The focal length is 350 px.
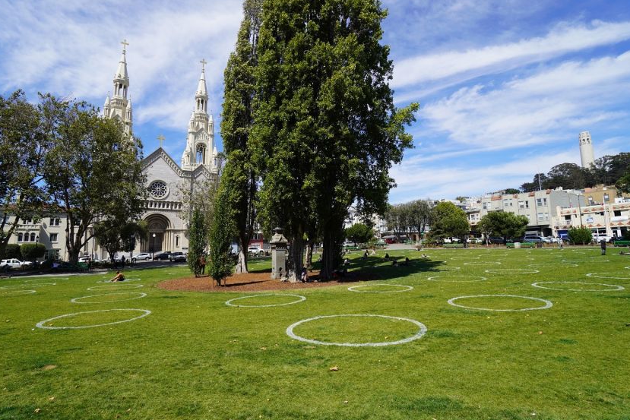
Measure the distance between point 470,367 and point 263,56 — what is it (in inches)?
692

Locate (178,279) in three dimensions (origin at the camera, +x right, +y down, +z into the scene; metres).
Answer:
(-9.04, 4.57, 23.20)

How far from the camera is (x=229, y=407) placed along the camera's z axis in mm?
4478

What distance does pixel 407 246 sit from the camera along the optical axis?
73015 millimetres

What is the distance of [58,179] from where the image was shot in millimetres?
32658

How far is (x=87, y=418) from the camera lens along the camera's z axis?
4316 millimetres

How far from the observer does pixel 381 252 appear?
174ft

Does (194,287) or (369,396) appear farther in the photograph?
(194,287)

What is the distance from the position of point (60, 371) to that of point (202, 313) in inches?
200

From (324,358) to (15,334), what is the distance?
795cm

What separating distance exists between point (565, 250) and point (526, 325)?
36403mm

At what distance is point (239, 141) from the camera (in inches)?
997

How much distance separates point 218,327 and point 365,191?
472 inches

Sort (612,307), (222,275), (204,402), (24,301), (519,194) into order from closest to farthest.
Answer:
(204,402)
(612,307)
(24,301)
(222,275)
(519,194)

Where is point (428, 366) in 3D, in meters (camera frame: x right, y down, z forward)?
(1.81, 2.49, 5.62)

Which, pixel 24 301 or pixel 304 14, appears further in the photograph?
pixel 304 14

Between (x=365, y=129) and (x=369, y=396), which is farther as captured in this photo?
(x=365, y=129)

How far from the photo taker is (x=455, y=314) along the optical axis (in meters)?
9.26

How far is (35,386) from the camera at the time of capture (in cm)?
529

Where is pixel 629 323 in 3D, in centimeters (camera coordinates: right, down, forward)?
(670, 243, 758)

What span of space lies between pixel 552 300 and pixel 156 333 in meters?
11.1

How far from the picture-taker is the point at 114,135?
3480 centimetres

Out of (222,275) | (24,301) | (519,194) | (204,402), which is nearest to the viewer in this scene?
(204,402)
